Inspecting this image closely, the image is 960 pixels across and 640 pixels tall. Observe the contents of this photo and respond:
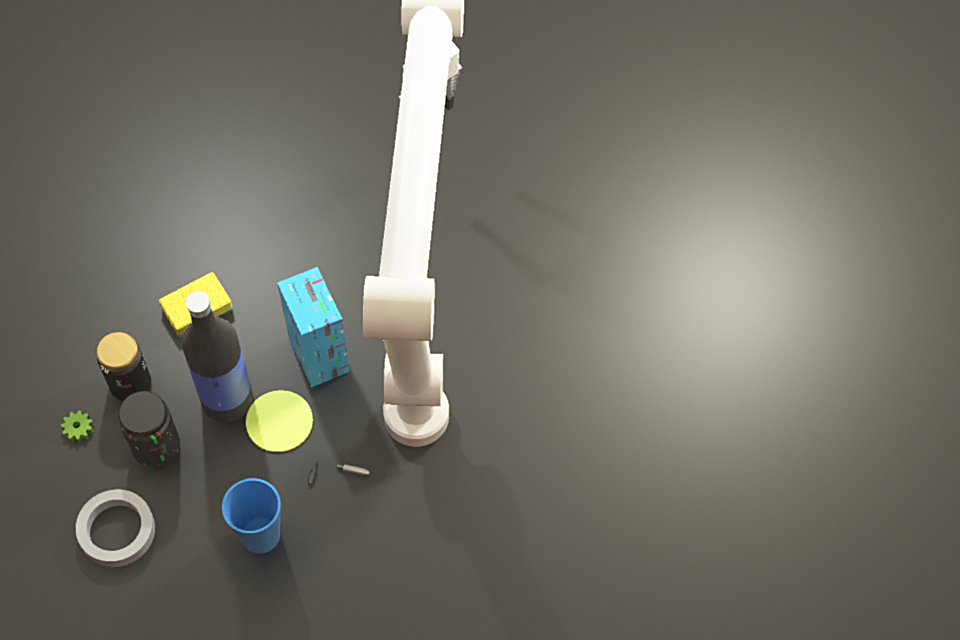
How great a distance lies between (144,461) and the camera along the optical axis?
7.946 ft

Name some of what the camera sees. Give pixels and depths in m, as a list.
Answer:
- jar (122, 365): 2.389 m
- cup (253, 514): 2.392 m

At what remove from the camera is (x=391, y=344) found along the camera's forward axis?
204.4cm

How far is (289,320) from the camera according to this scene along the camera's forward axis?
2.426 m

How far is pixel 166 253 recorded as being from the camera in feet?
8.535

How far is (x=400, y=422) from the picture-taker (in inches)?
95.96

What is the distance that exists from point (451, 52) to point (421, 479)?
23.69 inches

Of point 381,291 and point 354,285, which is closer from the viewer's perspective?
point 381,291

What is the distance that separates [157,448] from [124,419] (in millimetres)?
69

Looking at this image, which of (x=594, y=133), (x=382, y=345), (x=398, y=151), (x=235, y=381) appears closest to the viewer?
(x=398, y=151)

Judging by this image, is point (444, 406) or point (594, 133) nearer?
point (444, 406)

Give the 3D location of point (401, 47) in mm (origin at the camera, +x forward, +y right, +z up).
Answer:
(2779, -127, 442)

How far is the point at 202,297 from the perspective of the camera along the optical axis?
2.227m

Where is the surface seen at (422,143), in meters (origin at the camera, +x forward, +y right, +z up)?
(2.075, -0.070, 0.214)

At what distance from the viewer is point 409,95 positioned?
2.122m

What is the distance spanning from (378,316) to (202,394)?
1.819ft

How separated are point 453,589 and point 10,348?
0.753 m

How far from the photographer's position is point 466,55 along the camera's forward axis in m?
2.772
